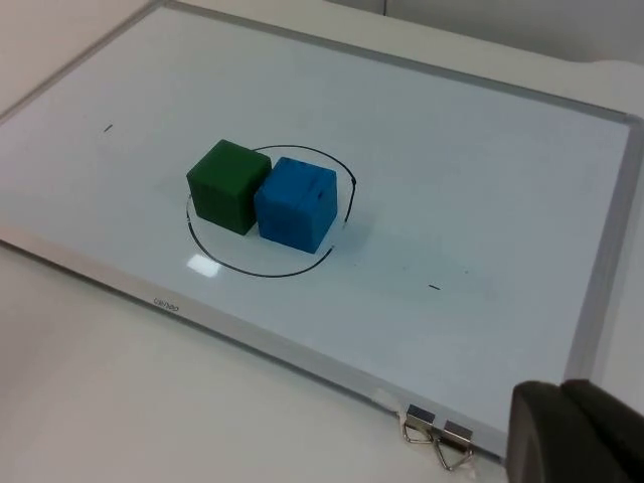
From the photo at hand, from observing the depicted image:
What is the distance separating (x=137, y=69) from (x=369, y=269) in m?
0.370

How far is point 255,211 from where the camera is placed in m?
0.497

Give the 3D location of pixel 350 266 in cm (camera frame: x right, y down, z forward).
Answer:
(2.4, 0.6, 48.4)

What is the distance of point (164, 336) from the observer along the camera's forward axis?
45.1 cm

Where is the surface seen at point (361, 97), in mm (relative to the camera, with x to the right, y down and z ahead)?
(42, -166, 629)

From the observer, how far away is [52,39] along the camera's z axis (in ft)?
2.356

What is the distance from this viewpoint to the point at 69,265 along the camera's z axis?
49.4 cm

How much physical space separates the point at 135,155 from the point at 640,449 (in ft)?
1.797

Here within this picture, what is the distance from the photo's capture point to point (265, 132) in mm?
596

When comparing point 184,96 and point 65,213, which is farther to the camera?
point 184,96

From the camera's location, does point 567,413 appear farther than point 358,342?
No

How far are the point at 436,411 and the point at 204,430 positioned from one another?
0.498ft

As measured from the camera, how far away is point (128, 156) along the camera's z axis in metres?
0.577

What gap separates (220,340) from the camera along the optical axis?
448mm

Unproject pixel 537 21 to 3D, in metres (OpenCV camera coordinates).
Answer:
(0.248, -0.272, 0.708)

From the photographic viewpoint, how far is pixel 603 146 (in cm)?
57.2

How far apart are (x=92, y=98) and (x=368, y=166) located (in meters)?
0.302

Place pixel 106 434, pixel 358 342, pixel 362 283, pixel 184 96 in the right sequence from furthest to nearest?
pixel 184 96 → pixel 362 283 → pixel 358 342 → pixel 106 434

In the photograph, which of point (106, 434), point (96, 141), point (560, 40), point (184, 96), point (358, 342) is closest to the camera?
point (106, 434)

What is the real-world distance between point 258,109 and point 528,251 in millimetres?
300

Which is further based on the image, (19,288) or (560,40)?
(560,40)

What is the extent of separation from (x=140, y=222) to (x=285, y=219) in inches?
5.32

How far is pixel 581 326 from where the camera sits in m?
0.447
